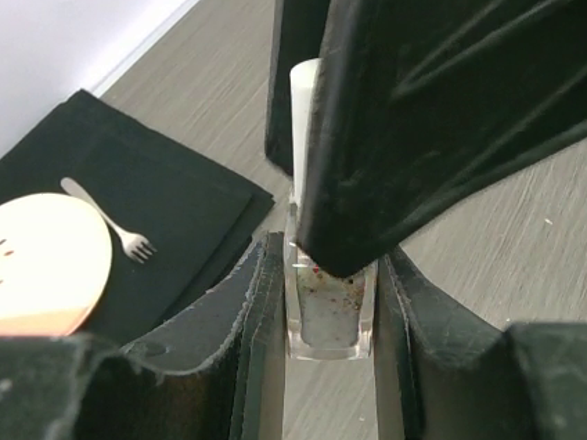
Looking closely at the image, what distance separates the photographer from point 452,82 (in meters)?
0.078

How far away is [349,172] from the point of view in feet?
0.278

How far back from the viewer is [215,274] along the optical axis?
59.6 centimetres

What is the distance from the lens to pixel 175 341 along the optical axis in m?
0.083

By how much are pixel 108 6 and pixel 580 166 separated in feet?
2.151

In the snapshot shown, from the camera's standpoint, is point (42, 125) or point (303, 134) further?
point (42, 125)

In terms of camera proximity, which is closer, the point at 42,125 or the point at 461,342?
the point at 461,342

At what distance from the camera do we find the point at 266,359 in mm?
96

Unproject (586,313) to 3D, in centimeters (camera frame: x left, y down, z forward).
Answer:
(-28.6, 9.2, 51.4)

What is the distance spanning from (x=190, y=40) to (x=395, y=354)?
79.1cm

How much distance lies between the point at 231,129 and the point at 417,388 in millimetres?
659

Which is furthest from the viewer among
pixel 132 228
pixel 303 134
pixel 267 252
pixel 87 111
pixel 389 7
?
pixel 87 111

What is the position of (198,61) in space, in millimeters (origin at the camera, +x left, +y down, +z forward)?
(135, -227, 778)

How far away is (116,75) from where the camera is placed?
788 mm

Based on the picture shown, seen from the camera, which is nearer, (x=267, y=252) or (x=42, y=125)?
(x=267, y=252)

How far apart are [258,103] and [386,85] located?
2.161 ft

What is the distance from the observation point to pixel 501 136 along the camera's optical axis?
0.085 m

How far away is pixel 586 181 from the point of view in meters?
0.581

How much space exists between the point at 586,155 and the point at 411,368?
2.057 ft

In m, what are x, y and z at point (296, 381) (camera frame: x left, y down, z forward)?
(-0.004, 0.153, 0.532)

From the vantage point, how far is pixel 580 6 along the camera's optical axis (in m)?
0.074

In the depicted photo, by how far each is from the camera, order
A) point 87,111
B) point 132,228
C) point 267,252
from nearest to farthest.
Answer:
point 267,252 → point 132,228 → point 87,111
